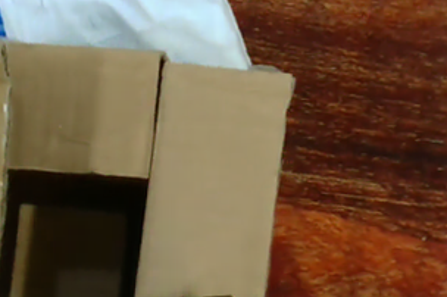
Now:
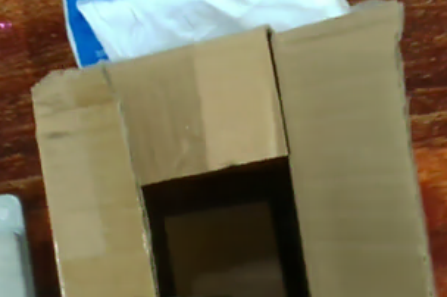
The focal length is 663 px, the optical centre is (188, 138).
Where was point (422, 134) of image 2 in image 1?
[291, 191]
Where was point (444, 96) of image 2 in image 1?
[322, 161]
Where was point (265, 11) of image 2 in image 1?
[166, 33]
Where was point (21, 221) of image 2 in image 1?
out of view
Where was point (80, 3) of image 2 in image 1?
out of view
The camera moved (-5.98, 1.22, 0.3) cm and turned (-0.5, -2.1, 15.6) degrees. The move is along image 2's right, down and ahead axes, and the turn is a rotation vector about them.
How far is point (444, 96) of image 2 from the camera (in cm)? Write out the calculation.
Same point in image 1: (322, 161)
Lens distortion: small
With the camera's turn undone = (322, 161) rotated by (0.5, 2.1, -15.6) degrees = (348, 115)
Parallax in x = 348 - 444 = -96 px
Pixels from centre = 348 - 188 = 160 px
Depth = (focal length * move right - pixels from centre * move ahead) / parallax = (663 * (-5.98) - 160 * 0.3) / (-96) = (-3964.74 - 48) / (-96) = -4012.74 / (-96) = 41.8 cm
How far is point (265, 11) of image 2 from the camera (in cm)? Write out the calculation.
Same point in image 1: (166, 33)
Lens distortion: small
With the camera's turn undone = (166, 33) rotated by (0.5, 2.1, -15.6) degrees = (162, 34)
Parallax in x = 162 - 265 = -103 px
Pixels from centre = 162 - 188 = -26 px
Depth = (focal length * move right - pixels from centre * move ahead) / parallax = (663 * (-5.98) - (-26) * 0.3) / (-103) = (-3964.74 - (-7.8)) / (-103) = -3956.94 / (-103) = 38.4 cm
